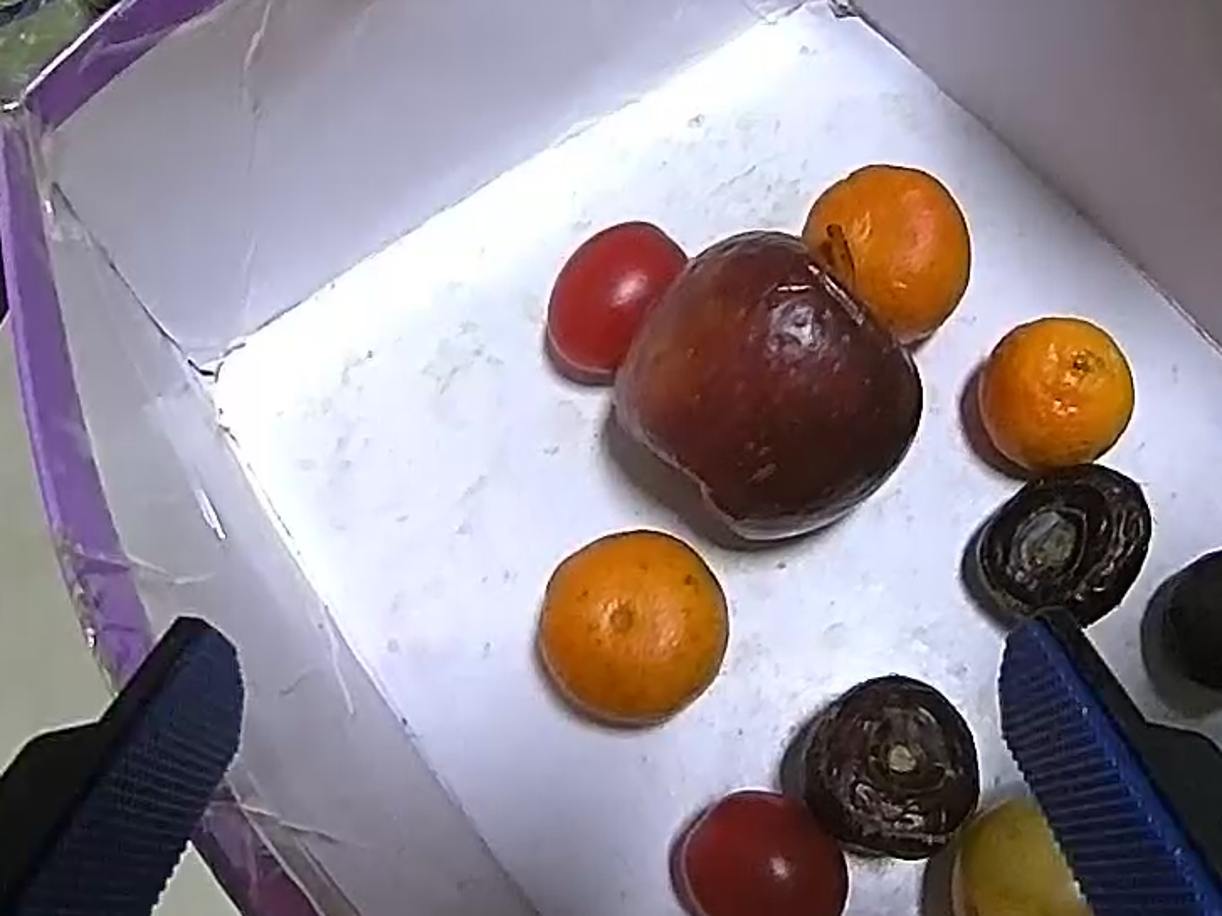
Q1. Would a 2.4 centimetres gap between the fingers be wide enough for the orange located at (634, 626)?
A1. no

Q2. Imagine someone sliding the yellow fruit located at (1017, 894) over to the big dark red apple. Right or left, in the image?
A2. left

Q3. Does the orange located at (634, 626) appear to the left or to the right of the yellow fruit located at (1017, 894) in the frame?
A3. left

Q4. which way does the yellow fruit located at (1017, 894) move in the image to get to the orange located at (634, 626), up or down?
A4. up

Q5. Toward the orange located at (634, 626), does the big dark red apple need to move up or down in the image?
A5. down

